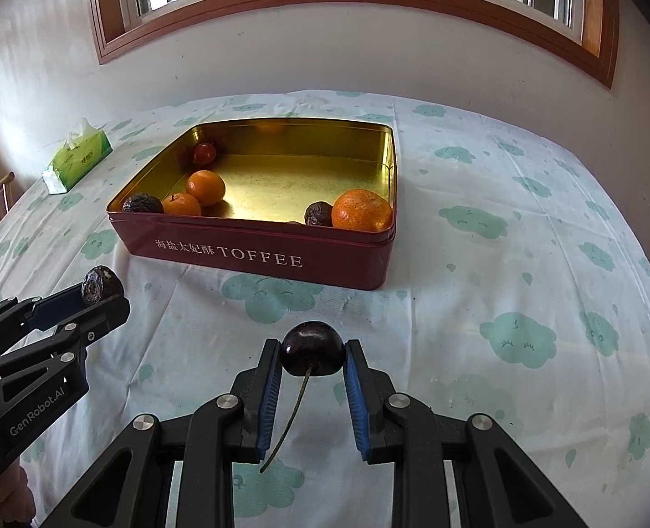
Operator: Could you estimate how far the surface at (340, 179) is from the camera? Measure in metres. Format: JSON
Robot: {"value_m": 0.280}
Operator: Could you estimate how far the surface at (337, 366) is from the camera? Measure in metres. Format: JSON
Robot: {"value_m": 0.111}
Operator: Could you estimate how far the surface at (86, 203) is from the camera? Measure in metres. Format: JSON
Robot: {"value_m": 0.288}
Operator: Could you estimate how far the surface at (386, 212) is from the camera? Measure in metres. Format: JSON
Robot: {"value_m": 0.177}
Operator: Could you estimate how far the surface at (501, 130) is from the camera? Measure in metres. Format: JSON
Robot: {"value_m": 0.421}
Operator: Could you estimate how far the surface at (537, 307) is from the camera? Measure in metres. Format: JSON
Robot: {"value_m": 0.176}
